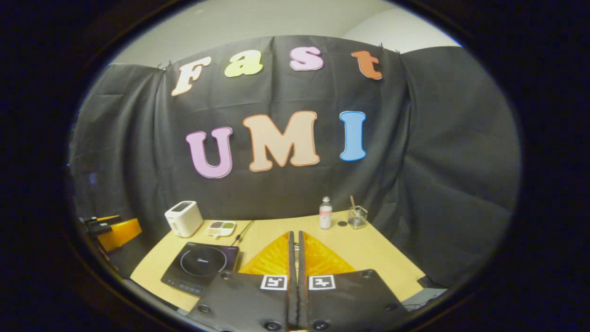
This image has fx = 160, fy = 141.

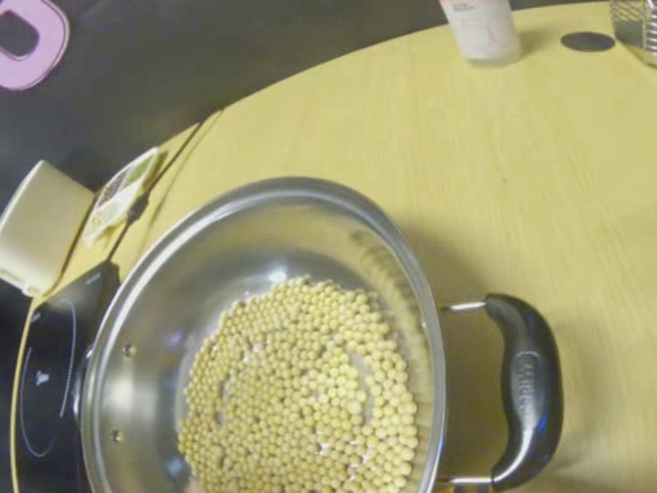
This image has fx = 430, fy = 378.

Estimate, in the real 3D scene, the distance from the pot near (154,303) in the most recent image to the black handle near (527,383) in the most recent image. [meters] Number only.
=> 0.272
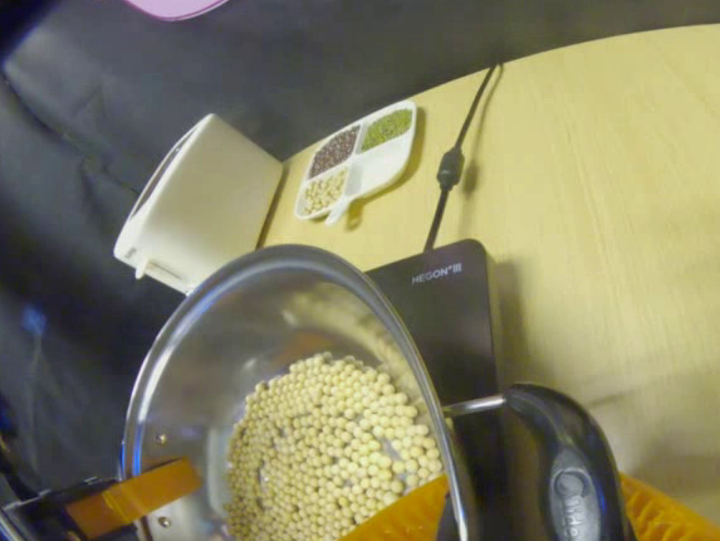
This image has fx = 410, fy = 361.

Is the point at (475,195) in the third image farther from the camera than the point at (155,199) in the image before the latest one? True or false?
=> false
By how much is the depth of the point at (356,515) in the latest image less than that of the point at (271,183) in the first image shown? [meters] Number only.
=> 0.600
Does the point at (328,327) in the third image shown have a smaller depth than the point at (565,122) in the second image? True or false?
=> true
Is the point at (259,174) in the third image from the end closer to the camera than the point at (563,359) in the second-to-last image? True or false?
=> false
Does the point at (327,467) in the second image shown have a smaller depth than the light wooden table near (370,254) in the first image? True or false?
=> true
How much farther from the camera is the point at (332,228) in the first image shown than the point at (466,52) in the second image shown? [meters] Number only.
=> 0.346
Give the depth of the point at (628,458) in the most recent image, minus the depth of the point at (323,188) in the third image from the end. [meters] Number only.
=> -0.670
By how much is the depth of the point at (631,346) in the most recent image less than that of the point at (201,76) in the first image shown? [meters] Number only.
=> 0.434
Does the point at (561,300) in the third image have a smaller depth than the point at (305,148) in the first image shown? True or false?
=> true
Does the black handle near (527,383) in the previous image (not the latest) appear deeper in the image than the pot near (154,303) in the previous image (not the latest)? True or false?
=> false
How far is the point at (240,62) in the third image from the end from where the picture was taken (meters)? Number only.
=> 0.634
